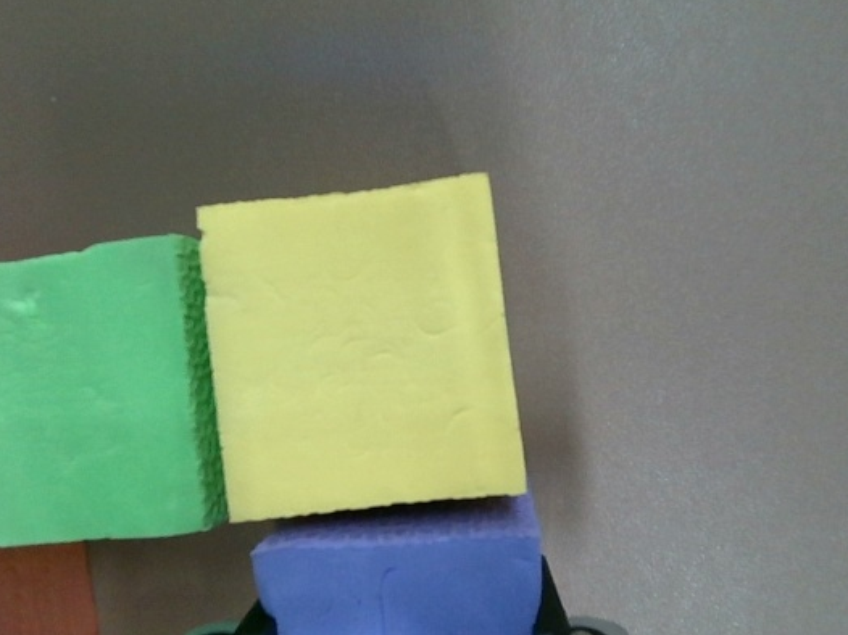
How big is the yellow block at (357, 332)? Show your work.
Actual size ≈ 6.2 cm
Edges: (341, 193), (378, 505)
Size in pixels = √((378 - 341)² + (505 - 193)²) = 314 px
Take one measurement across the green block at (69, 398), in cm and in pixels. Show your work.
Actual size ≈ 5.9 cm
Edges: (55, 255), (84, 539)
Size in pixels = √((84 - 55)² + (539 - 255)²) = 285 px
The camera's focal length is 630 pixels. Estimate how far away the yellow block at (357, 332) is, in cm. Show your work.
Distance = focal length × actual size / size in pixels = 630 × 6.2 / 314 = 12.4 cm
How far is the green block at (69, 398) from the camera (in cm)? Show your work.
Distance = focal length × actual size / size in pixels = 630 × 5.9 / 285 = 13.0 cm
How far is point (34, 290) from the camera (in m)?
0.127
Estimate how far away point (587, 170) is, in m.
0.180
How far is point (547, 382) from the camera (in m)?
0.182
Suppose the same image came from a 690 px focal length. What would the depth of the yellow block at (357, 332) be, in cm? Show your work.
Distance = focal length × actual size / size in pixels = 690 × 6.2 / 314 = 13.6 cm
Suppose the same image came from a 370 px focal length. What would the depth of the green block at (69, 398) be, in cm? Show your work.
Distance = focal length × actual size / size in pixels = 370 × 5.9 / 285 = 7.7 cm
